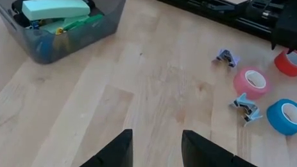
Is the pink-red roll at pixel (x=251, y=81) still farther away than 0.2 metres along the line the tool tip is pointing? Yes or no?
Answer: Yes
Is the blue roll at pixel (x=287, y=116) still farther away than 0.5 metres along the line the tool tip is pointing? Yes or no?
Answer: No
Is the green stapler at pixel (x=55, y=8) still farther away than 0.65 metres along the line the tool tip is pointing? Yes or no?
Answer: No
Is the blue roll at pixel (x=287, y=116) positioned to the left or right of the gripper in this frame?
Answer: Right
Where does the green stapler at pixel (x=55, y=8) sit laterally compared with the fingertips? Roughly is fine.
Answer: 0.15 metres left
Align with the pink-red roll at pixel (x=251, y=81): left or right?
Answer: Right
